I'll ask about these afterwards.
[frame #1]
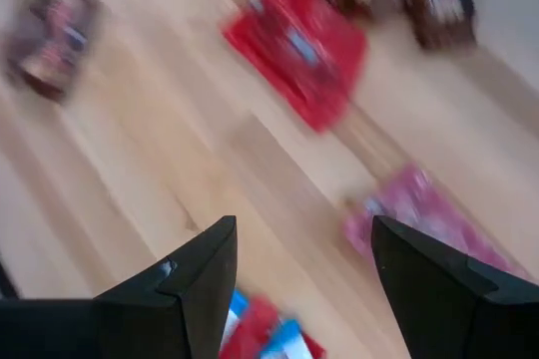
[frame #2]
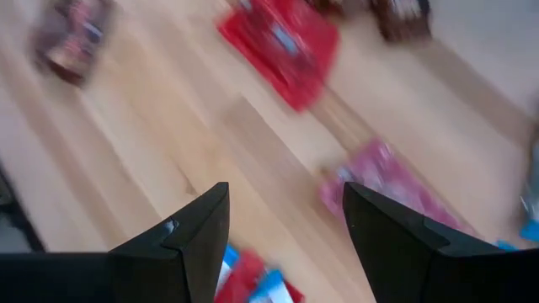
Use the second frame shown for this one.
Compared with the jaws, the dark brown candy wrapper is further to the left in the image.
